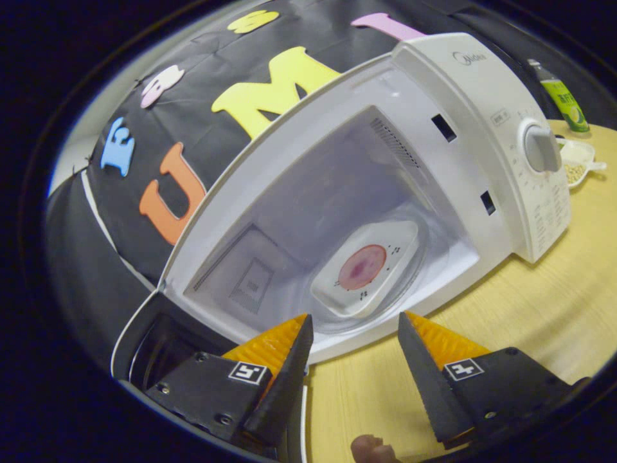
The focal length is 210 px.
Point (476, 331) sits 12.5 cm from the camera.
In this image, the depth of point (412, 346) is roughly 9.2 cm.
The range from the camera to point (412, 352) is 8.9 cm.
Point (476, 327) lies at roughly 12.8 cm from the camera.
Point (290, 358) and point (412, 352) sit about 7.0 cm from each other.
Point (175, 223) lies at roughly 55.4 cm from the camera.
